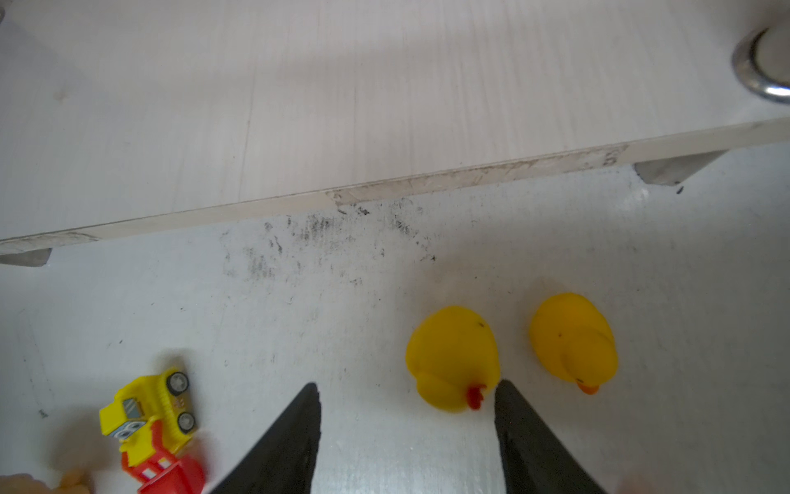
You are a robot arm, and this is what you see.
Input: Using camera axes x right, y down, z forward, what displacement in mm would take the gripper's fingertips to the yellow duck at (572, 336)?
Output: [77, -11, 30]
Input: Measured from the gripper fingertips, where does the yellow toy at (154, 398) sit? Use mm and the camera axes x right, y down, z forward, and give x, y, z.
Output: [-147, 36, 68]
